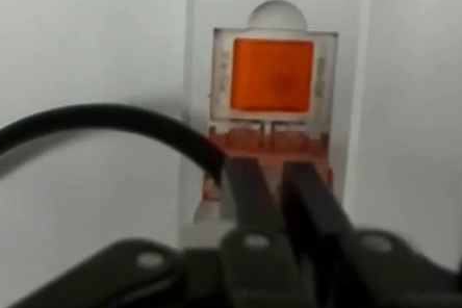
Prompt: Do you know how wide the orange switch is in metres?
Response: 0.022

Prompt: Camera distance of the orange switch in metres?
Response: 0.209

